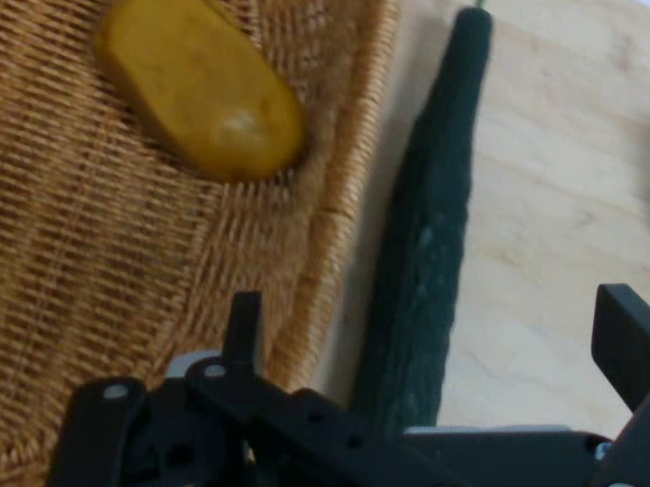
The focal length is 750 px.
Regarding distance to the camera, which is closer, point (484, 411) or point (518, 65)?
point (484, 411)

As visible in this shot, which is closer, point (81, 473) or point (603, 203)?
point (81, 473)

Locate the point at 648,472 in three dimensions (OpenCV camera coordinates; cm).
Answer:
(4.2, 3.0, 10.2)

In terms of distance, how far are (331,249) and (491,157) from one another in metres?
0.135

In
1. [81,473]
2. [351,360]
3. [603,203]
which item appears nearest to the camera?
[81,473]

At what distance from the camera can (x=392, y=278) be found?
312 mm

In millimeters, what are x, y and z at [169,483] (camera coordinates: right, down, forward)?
(-26, 41, 129)

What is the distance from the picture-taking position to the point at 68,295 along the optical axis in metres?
0.303

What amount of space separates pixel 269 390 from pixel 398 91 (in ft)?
0.837

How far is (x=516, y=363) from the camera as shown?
13.70 inches

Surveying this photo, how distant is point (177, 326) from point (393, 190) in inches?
4.34

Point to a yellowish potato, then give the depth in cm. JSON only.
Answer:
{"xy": [201, 76], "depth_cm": 28.6}

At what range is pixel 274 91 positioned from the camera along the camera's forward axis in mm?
290

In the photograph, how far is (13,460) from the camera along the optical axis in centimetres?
28.4

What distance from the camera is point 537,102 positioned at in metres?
0.380

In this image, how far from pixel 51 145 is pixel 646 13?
0.314m

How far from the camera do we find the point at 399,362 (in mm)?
297

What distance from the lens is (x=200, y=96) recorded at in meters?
0.285
